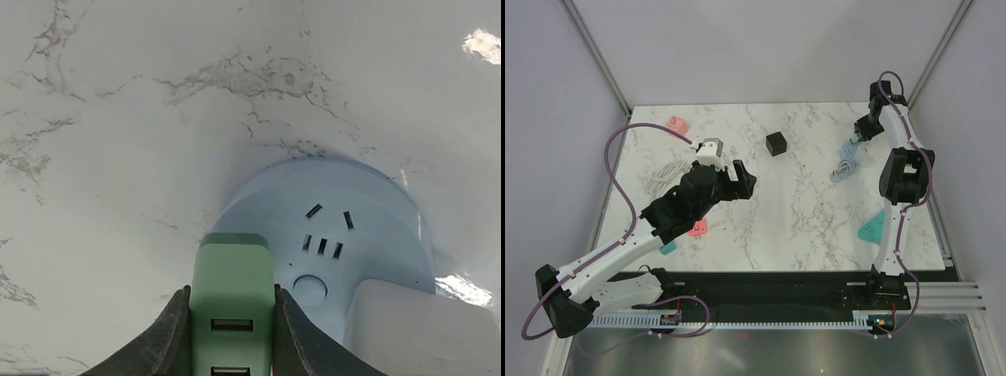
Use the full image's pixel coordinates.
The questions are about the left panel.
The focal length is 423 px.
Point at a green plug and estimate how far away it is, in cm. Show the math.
Pixel: (232, 314)
Edges: (190, 313), (271, 315)
Apparent span = √((271 - 190)² + (315 - 313)²) = 81 px
Actual span ≈ 2.4 cm
Depth = focal length · actual span / apparent span = 423 · 2.4 / 81 = 12.5 cm
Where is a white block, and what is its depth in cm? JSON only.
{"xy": [424, 332], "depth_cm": 14.0}
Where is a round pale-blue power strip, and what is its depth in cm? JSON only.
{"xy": [333, 221], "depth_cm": 16.0}
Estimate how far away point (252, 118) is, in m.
0.182
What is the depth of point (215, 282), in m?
0.129
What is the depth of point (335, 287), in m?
0.173
